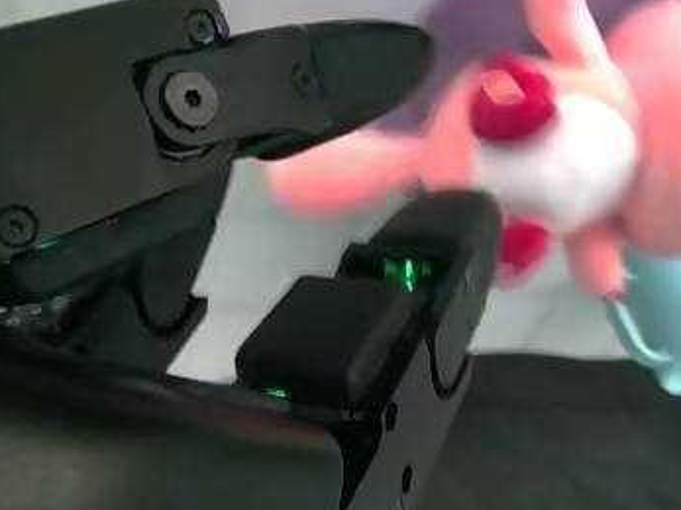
Along the viewing direction, how far away is the point at column 112, row 128? A rough figure will do.
=> 82 millimeters.
Give the depth of the point at column 132, row 38 relative to the camera. A rough figure will do.
=> 83 millimeters.
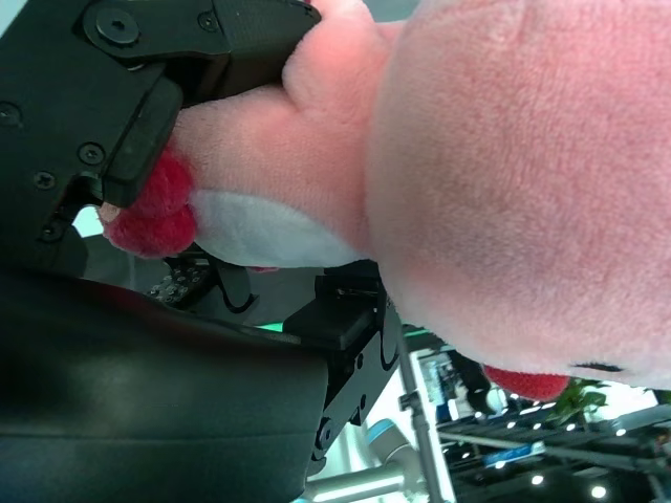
Along the viewing direction, how far away is the point at column 151, row 130? A rough figure will do.
=> 67 millimeters.
Give the depth of the point at column 186, row 385 relative to the camera. A rough figure will do.
=> 63 millimeters.
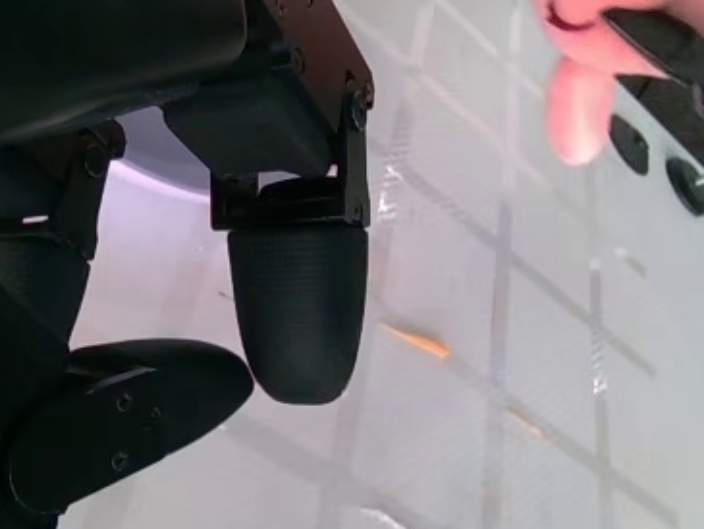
Along the viewing direction, how far away is the point at column 512, row 369? A rough figure will do.
=> 419 millimeters.
Give the depth of the point at column 406, row 437 relative to the camera. A rough figure will do.
=> 340 millimeters.
